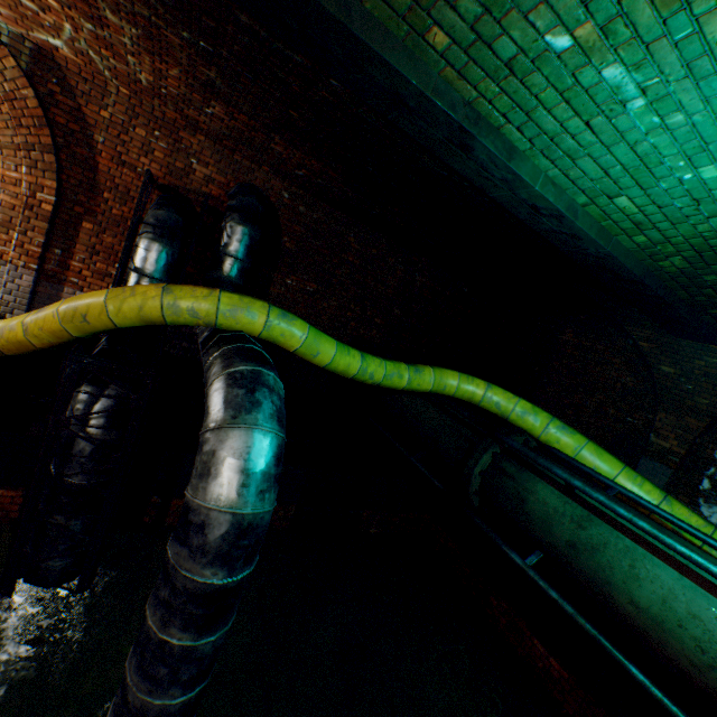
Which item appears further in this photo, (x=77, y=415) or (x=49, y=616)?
(x=49, y=616)

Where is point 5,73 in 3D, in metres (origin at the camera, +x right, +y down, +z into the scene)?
(-4.67, -3.77, 4.74)

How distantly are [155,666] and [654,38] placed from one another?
477 centimetres

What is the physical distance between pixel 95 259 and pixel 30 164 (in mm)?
1419

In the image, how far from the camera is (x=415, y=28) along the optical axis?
83.7 inches

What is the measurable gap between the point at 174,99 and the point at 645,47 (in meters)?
5.74

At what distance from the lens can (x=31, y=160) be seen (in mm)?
5094

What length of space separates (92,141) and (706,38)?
698 centimetres

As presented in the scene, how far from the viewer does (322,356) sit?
4.37 m

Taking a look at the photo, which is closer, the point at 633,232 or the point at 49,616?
the point at 633,232

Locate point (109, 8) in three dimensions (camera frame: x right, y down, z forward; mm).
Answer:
(-2674, -3756, 3846)

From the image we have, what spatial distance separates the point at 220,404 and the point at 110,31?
4912 millimetres

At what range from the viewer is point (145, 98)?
5359 millimetres

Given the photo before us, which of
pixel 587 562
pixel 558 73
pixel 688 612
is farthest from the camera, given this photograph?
pixel 587 562

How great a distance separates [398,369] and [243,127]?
14.1ft

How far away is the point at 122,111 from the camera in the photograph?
5438 millimetres

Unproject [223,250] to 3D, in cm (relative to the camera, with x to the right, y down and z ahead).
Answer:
(-207, -166, 550)

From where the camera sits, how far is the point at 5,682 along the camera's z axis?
3879 mm

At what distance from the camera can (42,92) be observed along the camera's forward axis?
16.5 feet

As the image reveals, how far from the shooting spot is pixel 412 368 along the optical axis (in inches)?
210

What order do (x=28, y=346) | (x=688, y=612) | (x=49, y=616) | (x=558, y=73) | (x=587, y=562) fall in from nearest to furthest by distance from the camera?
1. (x=558, y=73)
2. (x=688, y=612)
3. (x=587, y=562)
4. (x=28, y=346)
5. (x=49, y=616)

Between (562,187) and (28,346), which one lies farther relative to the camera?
(28,346)

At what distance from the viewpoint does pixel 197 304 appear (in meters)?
3.56
